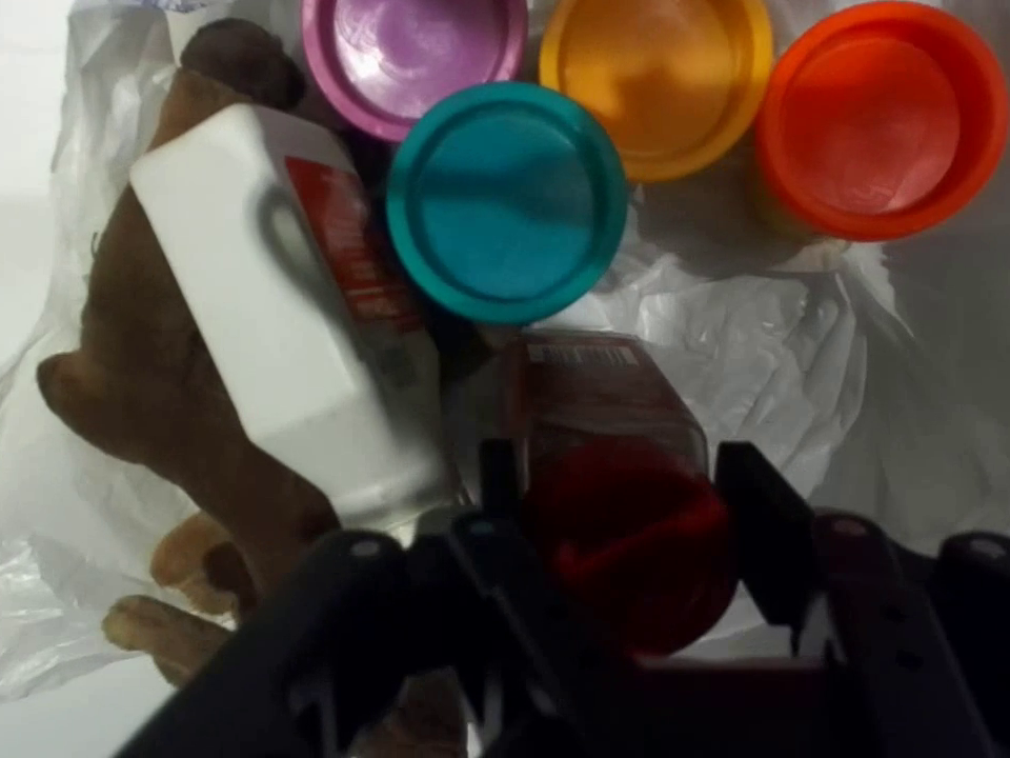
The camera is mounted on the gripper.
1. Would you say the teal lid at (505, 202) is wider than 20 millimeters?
yep
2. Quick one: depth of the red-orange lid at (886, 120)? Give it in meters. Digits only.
0.172
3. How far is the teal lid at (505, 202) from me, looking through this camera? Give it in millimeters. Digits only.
160
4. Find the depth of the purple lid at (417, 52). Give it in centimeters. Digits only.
17.6
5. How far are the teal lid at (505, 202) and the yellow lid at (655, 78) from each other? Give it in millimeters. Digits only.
48
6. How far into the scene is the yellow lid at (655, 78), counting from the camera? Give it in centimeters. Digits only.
17.3
